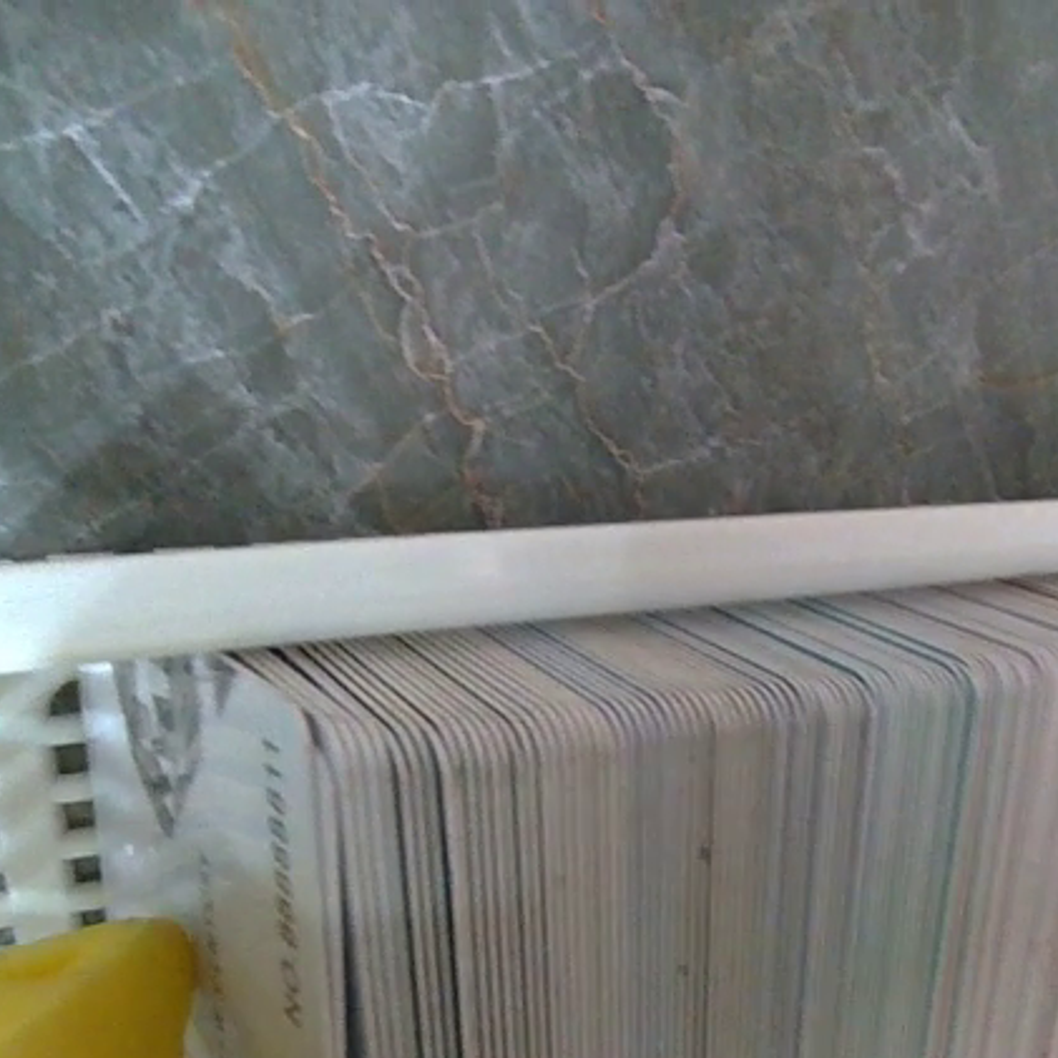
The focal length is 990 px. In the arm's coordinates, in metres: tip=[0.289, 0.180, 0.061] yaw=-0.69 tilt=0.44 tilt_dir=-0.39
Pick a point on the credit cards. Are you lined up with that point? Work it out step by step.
Credit cards: at (787, 855)
Spot straight below the gripper: (649, 964)
Offset right in the image ≈ 0.009 m
Offset up in the image ≈ 0.015 m
Image right, in the arm's axes = (cos(yaw), sin(yaw)) = (cos(-0.69), sin(-0.69)) = (0.771, -0.637)
Image up, in the arm's axes = (-sin(yaw), cos(yaw)) = (0.637, 0.771)
Move = offset right · image right + offset up · image up = 0.009 · (0.771, -0.637) + 0.015 · (0.637, 0.771) = (0.016, 0.006) m
Target = tip + move = (0.289, 0.180) + (0.016, 0.006) = (0.305, 0.186) m
Length of the move = √(0.016² + 0.006²) = 0.017 m
Lined up (within 0.02 m)? 0.017 < 0.02, so yes
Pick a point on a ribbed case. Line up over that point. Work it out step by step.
Ribbed case: at (586, 566)
Spot straight below the gripper: (649, 964)
Offset right in the image ≈ -0.003 m
Offset up in the image ≈ 0.038 m
Image right, in the arm's axes = (cos(yaw), sin(yaw)) = (cos(-0.69), sin(-0.69)) = (0.771, -0.637)
Image up, in the arm's axes = (-sin(yaw), cos(yaw)) = (0.637, 0.771)
Move = offset right · image right + offset up · image up = -0.003 · (0.771, -0.637) + 0.038 · (0.637, 0.771) = (0.022, 0.031) m
Target = tip + move = (0.289, 0.180) + (0.022, 0.031) = (0.311, 0.211) m
Length of the move = √(0.022² + 0.031²) = 0.038 m
Lined up before moving (within 0.02 m)? 0.038 ≥ 0.02, so no
